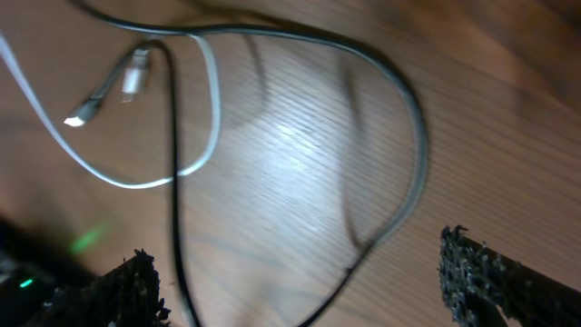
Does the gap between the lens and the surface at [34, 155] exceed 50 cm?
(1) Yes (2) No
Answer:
2
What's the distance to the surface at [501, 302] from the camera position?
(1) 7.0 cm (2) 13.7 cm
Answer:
1
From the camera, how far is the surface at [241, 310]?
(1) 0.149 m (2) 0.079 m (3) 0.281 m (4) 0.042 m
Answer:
3
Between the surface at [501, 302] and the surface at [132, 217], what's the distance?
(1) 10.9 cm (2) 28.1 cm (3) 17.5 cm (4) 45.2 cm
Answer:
2
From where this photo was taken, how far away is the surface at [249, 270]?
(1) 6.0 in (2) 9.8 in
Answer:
2
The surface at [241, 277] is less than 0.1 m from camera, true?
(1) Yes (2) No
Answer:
2
